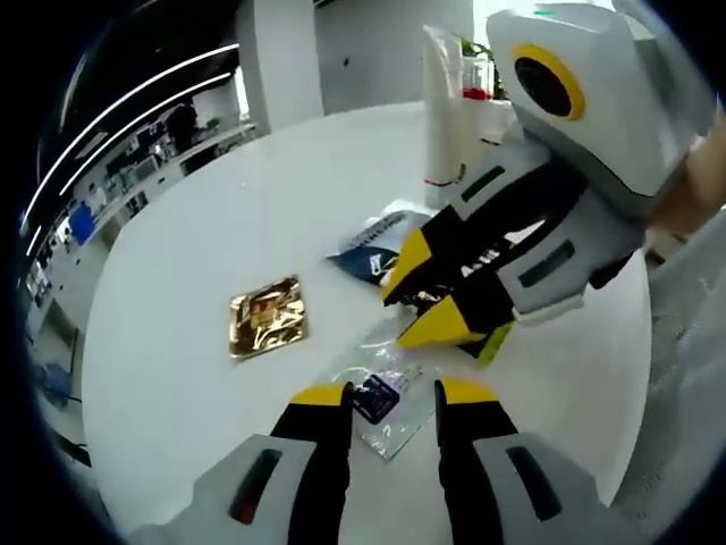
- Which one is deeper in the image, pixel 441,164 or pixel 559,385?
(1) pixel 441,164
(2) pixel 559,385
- (1)
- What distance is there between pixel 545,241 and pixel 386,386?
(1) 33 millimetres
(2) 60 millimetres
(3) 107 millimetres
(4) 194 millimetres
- (3)
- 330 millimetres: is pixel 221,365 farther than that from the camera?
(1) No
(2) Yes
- (1)
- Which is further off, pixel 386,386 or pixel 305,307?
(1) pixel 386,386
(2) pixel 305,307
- (2)
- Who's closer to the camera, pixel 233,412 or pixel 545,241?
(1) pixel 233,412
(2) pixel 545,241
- (2)
